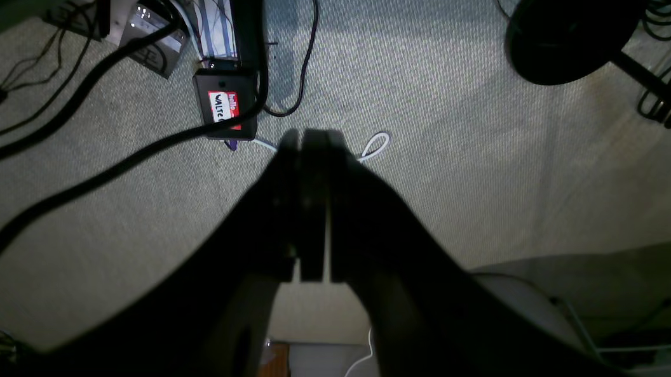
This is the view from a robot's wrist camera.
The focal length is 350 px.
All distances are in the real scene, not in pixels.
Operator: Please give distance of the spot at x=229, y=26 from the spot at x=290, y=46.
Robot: 0.102 metres
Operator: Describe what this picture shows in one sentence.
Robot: A blurry black gripper reaches over a greyish, textured surface with black cables, a small black box with a red label, a loop of pale cord and a round black object near the top right.
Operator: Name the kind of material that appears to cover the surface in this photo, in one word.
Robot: Fabric
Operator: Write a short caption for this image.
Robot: A black gripper hovers over a grey surface scattered with cables and small electronics.
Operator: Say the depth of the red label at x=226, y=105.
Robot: 0.578 metres
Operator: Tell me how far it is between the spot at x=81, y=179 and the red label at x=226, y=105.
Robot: 0.408 metres
